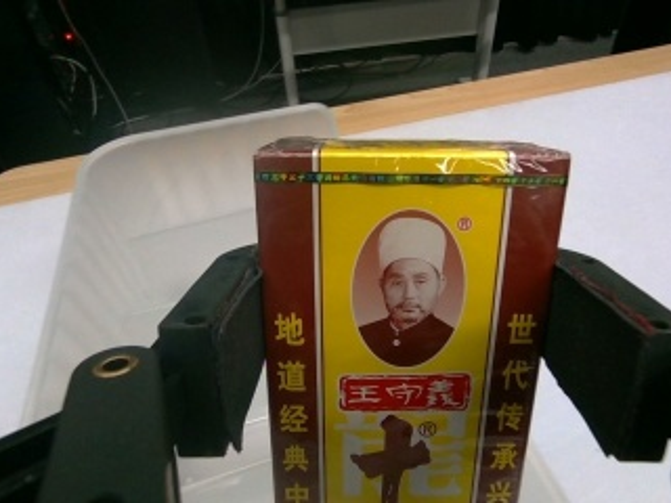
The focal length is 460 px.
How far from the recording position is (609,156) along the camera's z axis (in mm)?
349

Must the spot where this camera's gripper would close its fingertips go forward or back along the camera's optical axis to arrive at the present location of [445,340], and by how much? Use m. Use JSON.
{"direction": "back", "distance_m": 0.027}

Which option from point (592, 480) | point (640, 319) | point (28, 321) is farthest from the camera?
point (28, 321)

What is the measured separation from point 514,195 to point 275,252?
4.4cm

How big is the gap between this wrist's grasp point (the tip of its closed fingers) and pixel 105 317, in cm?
13.2

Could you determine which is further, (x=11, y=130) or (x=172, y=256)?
(x=11, y=130)

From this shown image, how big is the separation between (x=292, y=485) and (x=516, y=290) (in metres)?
0.061

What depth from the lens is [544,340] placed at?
3.40 inches

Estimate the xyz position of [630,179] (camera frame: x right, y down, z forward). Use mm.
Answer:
(220, -54, 326)

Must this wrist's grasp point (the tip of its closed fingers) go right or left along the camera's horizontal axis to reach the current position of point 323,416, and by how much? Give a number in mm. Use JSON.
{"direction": "left", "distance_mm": 18}

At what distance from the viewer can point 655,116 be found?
38.6 centimetres

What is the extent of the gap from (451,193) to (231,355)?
0.149 ft

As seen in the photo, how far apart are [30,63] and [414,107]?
46.58 inches

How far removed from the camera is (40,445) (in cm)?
6.2

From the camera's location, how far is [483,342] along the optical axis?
86mm

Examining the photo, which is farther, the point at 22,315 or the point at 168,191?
the point at 22,315

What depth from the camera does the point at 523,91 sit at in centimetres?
46.0

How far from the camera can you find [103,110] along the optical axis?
151.7 centimetres

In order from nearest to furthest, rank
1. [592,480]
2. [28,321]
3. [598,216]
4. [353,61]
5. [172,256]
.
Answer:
[592,480], [172,256], [28,321], [598,216], [353,61]

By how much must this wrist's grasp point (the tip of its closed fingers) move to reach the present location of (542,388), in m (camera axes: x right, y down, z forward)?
(0.086, 0.060, 0.104)

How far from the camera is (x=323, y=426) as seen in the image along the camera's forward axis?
0.091 metres

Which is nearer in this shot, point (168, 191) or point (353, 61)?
point (168, 191)

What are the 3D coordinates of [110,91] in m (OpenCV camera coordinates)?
(-0.747, -0.534, 1.547)

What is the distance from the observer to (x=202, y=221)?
22.8 cm

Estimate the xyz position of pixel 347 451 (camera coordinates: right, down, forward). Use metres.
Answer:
(0.002, 0.041, 0.093)

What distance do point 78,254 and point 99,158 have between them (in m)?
0.061

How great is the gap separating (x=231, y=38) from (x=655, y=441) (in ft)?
5.662
